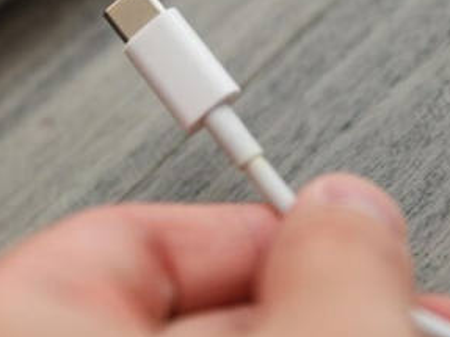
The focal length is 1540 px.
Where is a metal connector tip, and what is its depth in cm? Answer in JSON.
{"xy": [134, 11], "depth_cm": 22.1}
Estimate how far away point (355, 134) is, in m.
0.249
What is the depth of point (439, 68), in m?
0.253
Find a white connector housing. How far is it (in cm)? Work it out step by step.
Position in the image: (181, 69)
Edges: (148, 24), (212, 110)
Apparent size = sqrt((212 - 148)^2 + (110 - 24)^2) = 107 px
True size: about 1.5 cm
Distance = focal length * true size / apparent size = 1540 * 1.5 / 107 = 21.6 cm
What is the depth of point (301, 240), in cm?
19.4
